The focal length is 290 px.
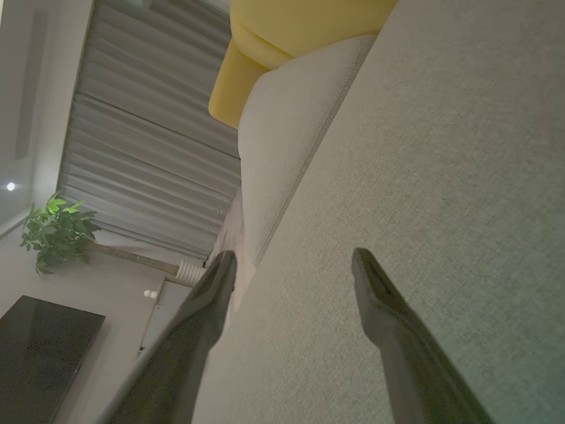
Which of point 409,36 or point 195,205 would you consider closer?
point 409,36

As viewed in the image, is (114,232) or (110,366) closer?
(110,366)

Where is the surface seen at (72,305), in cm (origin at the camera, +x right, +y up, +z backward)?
(-202.9, -90.6, -274.5)

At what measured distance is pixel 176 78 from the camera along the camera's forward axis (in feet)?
11.237

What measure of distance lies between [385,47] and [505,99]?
21.2cm

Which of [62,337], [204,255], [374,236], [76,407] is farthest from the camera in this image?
[204,255]

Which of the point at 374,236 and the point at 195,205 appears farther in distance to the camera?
the point at 195,205

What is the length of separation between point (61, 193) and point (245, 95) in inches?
106.91

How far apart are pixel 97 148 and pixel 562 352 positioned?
13.849ft

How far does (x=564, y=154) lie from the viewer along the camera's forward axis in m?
0.119

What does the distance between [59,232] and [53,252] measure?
0.227 meters

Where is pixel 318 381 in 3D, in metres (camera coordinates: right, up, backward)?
(0.026, -0.124, -0.202)

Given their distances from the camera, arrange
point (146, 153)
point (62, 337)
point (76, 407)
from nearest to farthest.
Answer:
point (76, 407), point (62, 337), point (146, 153)

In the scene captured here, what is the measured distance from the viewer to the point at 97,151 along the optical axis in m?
3.557

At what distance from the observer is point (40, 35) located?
289.7 centimetres

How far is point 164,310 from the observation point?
2.744m

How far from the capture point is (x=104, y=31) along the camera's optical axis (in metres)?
3.161

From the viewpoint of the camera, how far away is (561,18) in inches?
5.59

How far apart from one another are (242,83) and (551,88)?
282.7cm

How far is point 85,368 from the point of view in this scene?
2.296m

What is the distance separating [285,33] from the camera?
1.076m

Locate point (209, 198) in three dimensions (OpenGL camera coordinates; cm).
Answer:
(-98.8, 17.7, -400.6)

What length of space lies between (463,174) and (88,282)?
3.718 meters
